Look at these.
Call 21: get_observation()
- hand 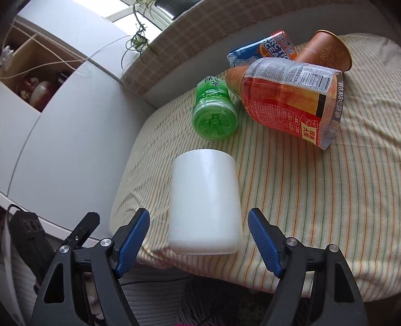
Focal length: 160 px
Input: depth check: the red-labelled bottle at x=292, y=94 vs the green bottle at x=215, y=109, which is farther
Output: The green bottle.
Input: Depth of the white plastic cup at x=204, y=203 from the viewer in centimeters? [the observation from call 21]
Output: ~12.8 cm.
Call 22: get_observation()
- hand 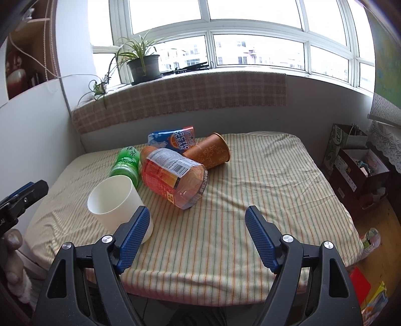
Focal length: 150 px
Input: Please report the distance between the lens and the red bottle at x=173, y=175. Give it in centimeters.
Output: ~22.5 cm.
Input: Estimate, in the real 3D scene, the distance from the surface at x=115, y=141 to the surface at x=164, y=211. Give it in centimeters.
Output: ~49.3 cm.
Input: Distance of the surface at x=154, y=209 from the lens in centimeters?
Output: ~27.1 cm.
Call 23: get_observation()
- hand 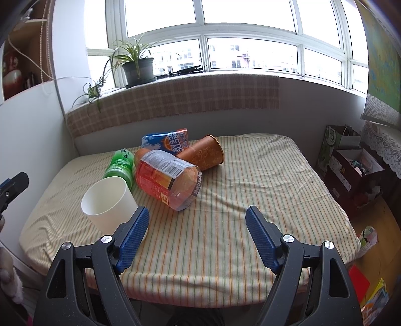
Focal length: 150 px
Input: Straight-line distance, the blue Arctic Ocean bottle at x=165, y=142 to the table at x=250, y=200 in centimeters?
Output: ~24.3 cm.
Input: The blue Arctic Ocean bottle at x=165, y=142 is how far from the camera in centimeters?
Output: ~37.7 cm.
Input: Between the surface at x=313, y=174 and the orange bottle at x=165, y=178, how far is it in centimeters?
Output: ~31.5 cm.
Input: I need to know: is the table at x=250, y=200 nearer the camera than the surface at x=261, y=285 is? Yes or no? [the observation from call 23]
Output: No.
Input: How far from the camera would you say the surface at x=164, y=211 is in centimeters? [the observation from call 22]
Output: ~26.4 cm.
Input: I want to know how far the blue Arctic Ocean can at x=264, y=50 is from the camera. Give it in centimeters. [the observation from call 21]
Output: ~20.1 cm.
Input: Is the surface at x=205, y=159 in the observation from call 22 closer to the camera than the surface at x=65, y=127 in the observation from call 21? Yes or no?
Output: Yes.
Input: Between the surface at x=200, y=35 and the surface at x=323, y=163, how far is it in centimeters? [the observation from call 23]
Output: ~118.8 cm.
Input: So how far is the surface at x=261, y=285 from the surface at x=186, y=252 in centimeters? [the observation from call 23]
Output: ~11.3 cm.
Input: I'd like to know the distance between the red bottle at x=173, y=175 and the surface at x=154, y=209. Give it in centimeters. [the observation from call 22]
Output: ~9.1 cm.
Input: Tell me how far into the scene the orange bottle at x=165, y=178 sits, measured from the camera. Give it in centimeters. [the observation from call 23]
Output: ~22.3 cm.
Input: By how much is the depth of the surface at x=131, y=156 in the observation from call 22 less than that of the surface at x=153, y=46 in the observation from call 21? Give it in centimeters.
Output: 6.2 cm.
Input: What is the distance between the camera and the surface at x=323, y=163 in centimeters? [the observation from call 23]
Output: ~56.3 cm.
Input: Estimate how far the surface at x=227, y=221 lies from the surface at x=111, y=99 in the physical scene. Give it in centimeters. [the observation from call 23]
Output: ~57.5 cm.
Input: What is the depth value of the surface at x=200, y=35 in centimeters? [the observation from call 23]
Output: ~87.4 cm.
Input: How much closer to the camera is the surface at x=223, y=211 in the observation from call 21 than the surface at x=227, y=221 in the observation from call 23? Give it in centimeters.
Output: 10.5 cm.
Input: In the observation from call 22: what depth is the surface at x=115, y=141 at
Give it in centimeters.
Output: ~60.5 cm.
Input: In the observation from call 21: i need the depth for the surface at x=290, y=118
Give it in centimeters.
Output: ~11.7 cm.
